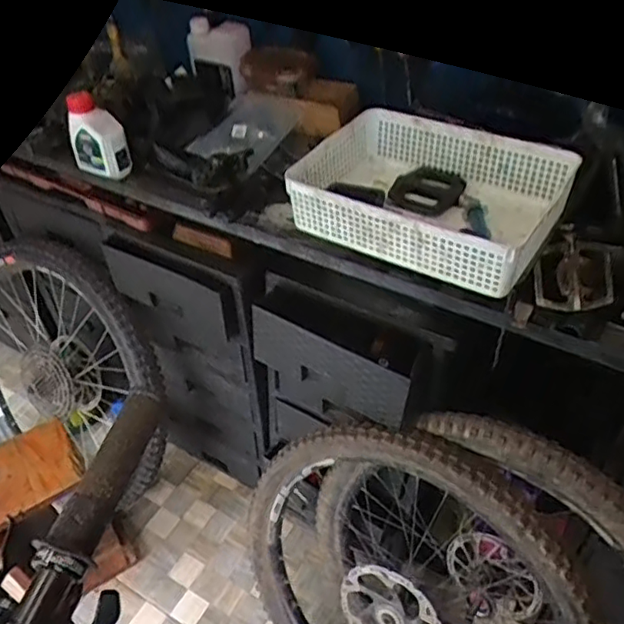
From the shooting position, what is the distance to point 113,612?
1.274ft

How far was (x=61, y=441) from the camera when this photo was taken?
125.2 cm

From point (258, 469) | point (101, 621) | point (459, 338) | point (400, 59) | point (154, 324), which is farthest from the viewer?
point (258, 469)

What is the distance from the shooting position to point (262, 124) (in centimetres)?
125.4

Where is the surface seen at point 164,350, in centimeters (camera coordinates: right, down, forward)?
(-34.0, 8.7, 138.3)

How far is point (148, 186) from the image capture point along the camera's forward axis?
3.687 ft

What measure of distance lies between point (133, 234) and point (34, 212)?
13.44 inches

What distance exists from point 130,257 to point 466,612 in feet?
2.933

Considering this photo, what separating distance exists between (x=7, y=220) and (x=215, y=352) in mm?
631

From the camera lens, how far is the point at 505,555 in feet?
3.473

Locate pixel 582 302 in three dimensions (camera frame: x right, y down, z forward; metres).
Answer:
(0.354, -0.013, 0.787)

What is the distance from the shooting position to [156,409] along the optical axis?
450 millimetres

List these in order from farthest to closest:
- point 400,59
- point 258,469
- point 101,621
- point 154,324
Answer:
point 258,469
point 154,324
point 400,59
point 101,621

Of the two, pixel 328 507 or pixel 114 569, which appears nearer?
pixel 328 507

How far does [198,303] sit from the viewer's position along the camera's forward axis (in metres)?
1.167

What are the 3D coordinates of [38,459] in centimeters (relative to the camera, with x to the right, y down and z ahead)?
(-55.9, 30.2, 122.9)

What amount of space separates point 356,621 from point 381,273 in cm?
65.1

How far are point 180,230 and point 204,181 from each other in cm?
17.4

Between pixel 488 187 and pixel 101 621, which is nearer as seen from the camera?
pixel 101 621

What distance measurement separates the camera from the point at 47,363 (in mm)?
1418

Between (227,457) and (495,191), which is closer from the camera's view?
(495,191)

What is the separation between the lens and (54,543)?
1.225 feet

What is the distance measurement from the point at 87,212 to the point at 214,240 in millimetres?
339
